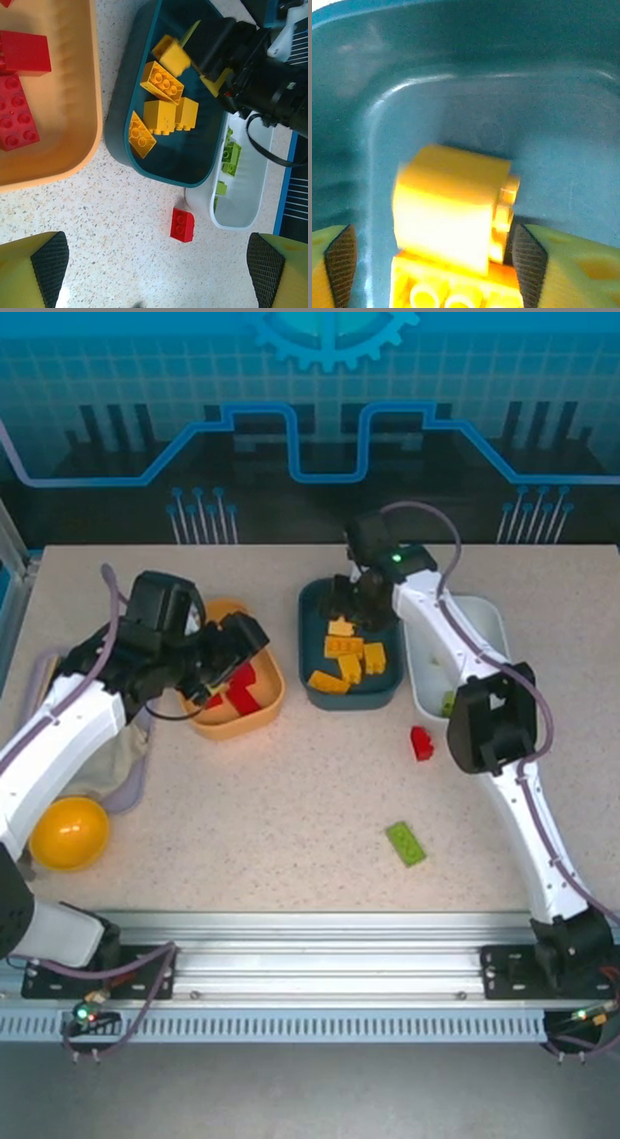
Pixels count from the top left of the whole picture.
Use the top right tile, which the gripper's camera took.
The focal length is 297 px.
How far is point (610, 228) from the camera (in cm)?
12.1
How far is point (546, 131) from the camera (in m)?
0.126
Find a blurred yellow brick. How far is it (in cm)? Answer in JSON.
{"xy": [448, 206], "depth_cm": 11.0}
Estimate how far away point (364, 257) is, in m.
0.159
